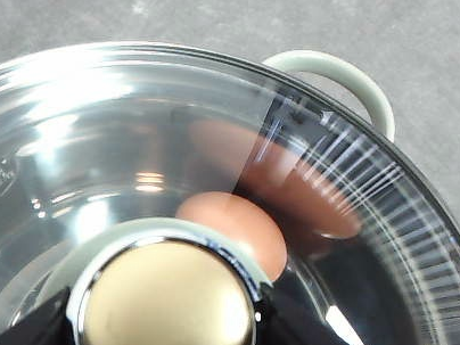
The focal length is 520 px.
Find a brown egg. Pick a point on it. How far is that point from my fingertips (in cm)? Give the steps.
Where the fingertips would meet: pixel (165, 303), depth ≈ 13.3 cm
Brown egg: pixel (241, 227), depth ≈ 24.6 cm
Forward = object depth - fingertip depth = 24.6 - 13.3 = 11.3 cm
Right of the fingertips ≈ 3.6 cm
Down from the fingertips ≈ -1.3 cm
Distance = √(forward² + right² + down²) = √(11.3² + 3.6² + (-1.3)²) = 11.9 cm
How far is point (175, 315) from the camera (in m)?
0.116
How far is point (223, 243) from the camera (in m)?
0.130
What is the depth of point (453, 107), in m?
0.380
